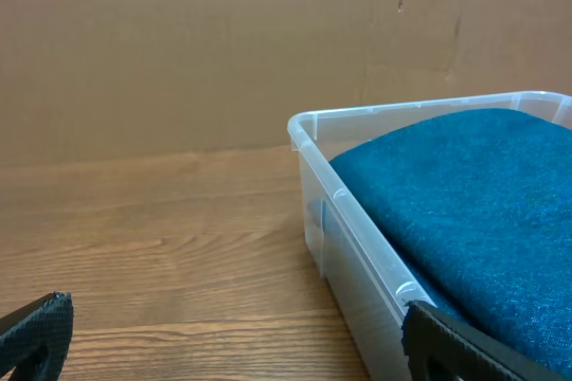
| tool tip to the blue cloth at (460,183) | 0.206 m. |
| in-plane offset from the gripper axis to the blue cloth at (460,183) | Right by 0.151 m; down by 0.024 m. |
